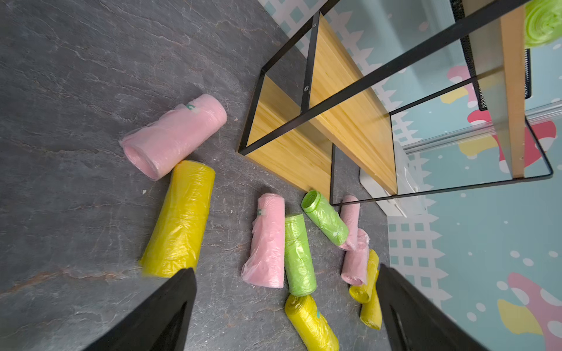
Prompt: on the wrist cam picture how far up or down is the pale pink roll at [162, 143] from where the fingers aim
Response: Up 9 mm.

Prompt: Is the pale pink roll at [162, 143] leftward or rightward of the gripper?
Response: Left.

Prompt: Which direction and how far sideways to align the fingertips with the green roll at [301, 278]?
Response: Right 33 mm.

Prompt: so is the yellow roll at [172, 250] left of the tool tip or what
True or false?
Response: True.

Prompt: From the fingertips, how far forward (along the gripper axis) is the pale pink roll at [162, 143]?
Response: Around 162 mm.

